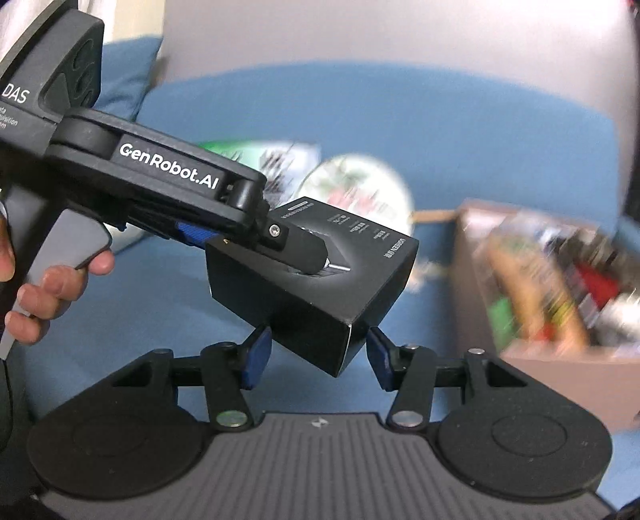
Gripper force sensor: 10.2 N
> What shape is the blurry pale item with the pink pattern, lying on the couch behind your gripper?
It looks round.
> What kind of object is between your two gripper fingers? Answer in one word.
Box
> Which sits in front relative to the camera, point (x=406, y=60) or point (x=346, y=256)?
Point (x=346, y=256)
> Which is closest to the camera between the blue couch seen at (x=441, y=132) and point (x=245, y=34)?
The blue couch seen at (x=441, y=132)
> What depth does the camera see the blurred cardboard box seen at (x=552, y=361) at? Round it.
15 cm
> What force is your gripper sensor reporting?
The gripper force sensor reports 10.2 N.
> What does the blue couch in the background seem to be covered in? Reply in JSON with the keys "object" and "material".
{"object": "couch", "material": "fabric"}
